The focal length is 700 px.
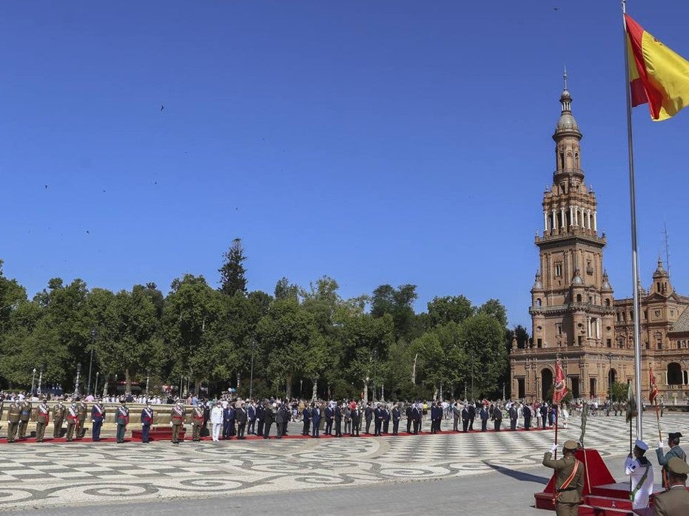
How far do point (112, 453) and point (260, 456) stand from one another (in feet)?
15.1

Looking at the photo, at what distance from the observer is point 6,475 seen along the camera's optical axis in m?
16.2

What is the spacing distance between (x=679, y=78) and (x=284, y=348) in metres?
61.7

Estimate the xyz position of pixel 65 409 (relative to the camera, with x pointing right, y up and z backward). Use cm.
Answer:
(-1128, -616, -2874)

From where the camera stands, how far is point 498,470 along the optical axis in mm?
19540

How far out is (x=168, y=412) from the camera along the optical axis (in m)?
35.5

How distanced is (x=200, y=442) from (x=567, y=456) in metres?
20.1

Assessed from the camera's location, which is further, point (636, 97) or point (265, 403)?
point (265, 403)

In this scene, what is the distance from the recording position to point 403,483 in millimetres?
16627

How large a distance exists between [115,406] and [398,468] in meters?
22.7

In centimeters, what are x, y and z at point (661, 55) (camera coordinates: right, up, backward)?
(717, 458, -1551)

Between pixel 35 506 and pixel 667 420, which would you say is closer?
pixel 35 506

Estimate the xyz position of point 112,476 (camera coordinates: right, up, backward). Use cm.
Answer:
(-543, -512, -1656)

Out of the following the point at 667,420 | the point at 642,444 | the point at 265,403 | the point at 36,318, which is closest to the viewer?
the point at 642,444

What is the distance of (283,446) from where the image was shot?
2723cm

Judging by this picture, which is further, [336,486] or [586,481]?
[336,486]

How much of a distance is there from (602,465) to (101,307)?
215ft

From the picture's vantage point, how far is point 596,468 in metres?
12.5

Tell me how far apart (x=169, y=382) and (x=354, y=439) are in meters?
44.0

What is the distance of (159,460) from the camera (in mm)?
20360

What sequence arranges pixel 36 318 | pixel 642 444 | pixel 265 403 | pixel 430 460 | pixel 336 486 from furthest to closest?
pixel 36 318 → pixel 265 403 → pixel 430 460 → pixel 336 486 → pixel 642 444

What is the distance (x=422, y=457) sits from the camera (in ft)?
75.5

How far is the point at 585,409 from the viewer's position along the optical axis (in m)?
17.3
